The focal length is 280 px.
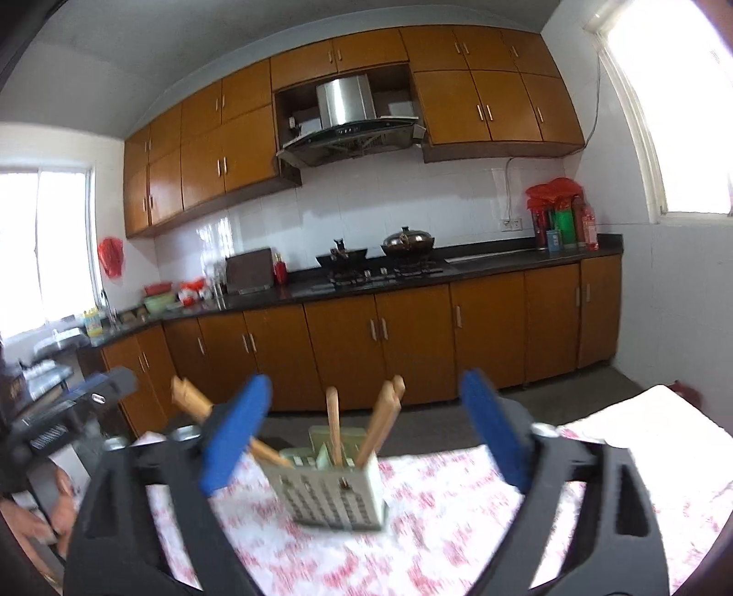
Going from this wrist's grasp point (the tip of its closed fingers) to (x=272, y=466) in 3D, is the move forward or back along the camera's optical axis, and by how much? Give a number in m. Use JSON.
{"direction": "forward", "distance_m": 0.133}

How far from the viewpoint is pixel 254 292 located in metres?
1.89

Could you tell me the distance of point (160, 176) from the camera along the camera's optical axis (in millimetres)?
1627

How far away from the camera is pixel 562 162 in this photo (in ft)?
5.29

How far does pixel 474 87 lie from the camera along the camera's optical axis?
1288mm

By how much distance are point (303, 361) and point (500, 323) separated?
1088 mm

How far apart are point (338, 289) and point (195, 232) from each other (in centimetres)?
157.7

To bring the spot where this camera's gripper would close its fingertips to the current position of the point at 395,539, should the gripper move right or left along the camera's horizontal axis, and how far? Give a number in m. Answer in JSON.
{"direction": "right", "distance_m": 0.036}

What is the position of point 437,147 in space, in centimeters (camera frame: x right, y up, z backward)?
(41.5, 87.6, -144.9)

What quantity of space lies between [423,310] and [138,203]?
236.9 cm

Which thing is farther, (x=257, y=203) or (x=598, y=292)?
(x=257, y=203)

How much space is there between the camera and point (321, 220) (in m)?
1.95

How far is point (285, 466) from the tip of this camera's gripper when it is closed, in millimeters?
215

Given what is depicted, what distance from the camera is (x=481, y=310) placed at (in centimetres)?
136.3

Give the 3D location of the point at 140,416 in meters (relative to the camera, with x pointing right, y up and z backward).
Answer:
(-1.439, -0.756, -1.253)

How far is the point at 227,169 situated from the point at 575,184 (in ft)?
7.87

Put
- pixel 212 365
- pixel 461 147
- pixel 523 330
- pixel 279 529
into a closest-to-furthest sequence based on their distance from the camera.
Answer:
pixel 279 529 < pixel 523 330 < pixel 461 147 < pixel 212 365

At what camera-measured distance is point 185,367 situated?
5.532 ft

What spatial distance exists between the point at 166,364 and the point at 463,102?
8.547 feet

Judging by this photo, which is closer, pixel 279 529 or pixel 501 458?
pixel 501 458

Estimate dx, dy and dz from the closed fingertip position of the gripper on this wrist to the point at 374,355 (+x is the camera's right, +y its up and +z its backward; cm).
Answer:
(4.3, -26.8, -134.8)

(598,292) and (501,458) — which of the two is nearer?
(501,458)

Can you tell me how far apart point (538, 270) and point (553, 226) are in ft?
1.94

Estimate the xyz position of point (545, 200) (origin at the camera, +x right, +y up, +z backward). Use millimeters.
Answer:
(1196, 649, -1534)

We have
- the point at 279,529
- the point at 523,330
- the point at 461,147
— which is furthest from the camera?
the point at 461,147

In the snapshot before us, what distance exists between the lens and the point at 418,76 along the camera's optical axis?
1316 millimetres

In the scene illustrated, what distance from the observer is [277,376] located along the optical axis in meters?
1.58
